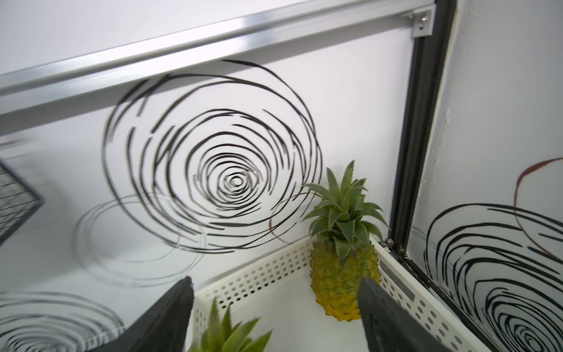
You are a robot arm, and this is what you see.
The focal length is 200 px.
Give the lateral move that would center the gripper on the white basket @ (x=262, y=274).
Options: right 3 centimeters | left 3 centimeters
left 3 centimeters
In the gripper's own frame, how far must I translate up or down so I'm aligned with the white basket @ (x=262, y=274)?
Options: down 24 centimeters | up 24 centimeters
down 24 centimeters
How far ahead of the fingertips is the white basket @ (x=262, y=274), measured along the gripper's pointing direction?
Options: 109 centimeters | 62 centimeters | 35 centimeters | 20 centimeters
20 centimeters
